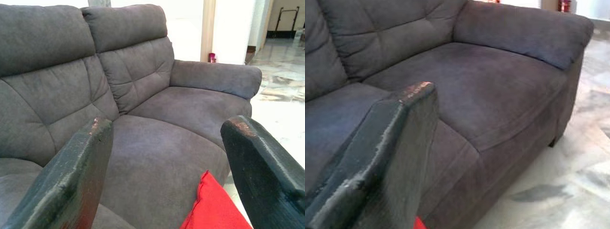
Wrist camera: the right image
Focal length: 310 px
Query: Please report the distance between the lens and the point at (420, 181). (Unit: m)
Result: 0.086 m
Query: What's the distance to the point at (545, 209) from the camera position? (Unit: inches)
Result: 41.5 in
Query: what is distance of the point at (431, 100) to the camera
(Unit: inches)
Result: 3.5 in
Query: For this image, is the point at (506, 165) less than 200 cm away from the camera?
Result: yes
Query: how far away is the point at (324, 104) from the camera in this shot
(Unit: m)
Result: 0.893 m
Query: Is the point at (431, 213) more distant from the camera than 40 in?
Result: no
